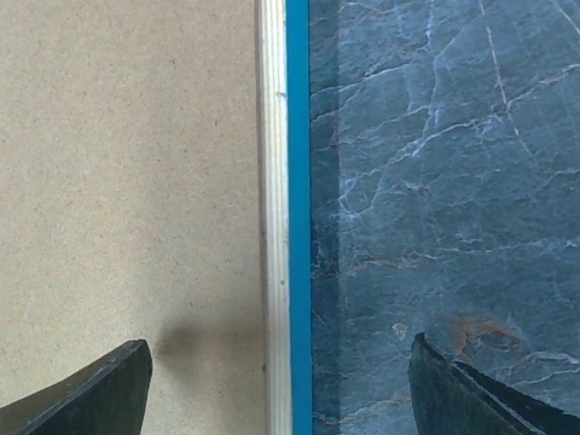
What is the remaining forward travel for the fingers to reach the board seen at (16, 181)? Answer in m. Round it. ~0.06 m
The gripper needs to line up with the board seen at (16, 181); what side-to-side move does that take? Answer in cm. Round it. left: 9 cm
